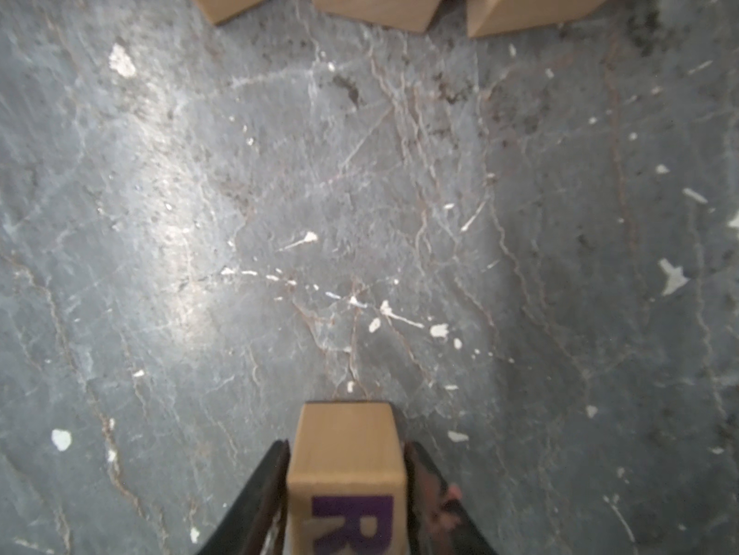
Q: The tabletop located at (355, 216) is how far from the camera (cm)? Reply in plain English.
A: The estimated depth of the tabletop located at (355, 216) from the camera is 9.0 centimetres.
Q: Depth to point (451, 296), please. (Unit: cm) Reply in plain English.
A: The range from the camera to point (451, 296) is 9.7 centimetres.
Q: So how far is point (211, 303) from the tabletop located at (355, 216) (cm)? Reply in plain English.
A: The Euclidean distance from point (211, 303) to the tabletop located at (355, 216) measures 5.0 centimetres.
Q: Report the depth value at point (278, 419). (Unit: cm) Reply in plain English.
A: From the viewpoint of this photo, point (278, 419) is 10.2 centimetres away.
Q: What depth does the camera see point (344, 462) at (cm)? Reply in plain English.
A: Point (344, 462) is at a depth of 8.0 centimetres.
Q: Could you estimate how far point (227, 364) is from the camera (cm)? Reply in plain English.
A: Point (227, 364) has a depth from the camera of 9.7 centimetres.
